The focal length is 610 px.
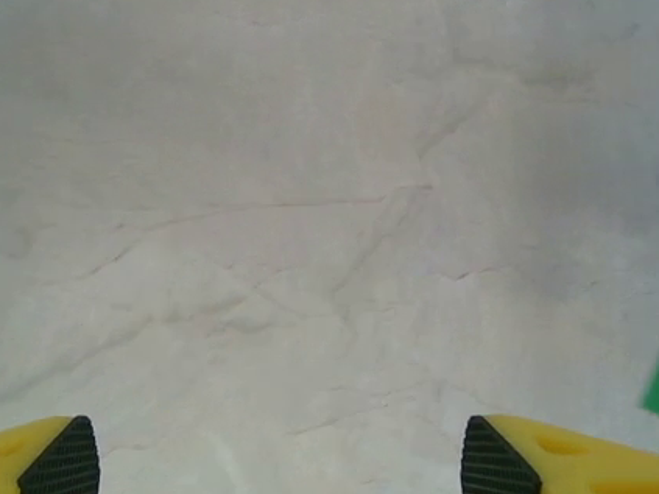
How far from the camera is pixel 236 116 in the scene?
25.4 centimetres

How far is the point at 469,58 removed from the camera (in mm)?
360

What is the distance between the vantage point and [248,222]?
0.257m

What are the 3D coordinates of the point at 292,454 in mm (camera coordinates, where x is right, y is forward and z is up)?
(-17, 268, -89)

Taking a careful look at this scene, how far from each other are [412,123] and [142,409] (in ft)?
0.644

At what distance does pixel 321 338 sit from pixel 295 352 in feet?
0.052

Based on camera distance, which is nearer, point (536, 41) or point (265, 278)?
point (265, 278)

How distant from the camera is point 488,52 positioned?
37.2 cm

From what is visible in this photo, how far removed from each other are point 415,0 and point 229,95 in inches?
5.39

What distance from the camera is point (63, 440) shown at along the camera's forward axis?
7.9cm

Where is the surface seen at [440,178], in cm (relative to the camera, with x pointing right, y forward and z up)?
(6.0, 33.9, 3.8)

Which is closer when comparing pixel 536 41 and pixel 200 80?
pixel 200 80

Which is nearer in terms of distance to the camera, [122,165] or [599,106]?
[122,165]

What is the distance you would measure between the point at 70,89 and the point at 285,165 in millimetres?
98

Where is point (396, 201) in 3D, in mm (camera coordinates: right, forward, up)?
(34, 316, 23)

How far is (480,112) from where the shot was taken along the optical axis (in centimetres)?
36.4

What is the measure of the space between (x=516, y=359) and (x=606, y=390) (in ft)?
0.357

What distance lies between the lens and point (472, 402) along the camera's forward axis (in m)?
0.349

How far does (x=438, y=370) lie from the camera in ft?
1.088

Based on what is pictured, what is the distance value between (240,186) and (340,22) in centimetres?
10.2

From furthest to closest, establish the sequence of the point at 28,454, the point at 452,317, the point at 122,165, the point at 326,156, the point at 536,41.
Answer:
the point at 536,41, the point at 452,317, the point at 326,156, the point at 122,165, the point at 28,454

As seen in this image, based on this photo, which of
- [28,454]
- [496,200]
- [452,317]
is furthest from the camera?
[496,200]

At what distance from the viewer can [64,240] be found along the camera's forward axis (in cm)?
20.7
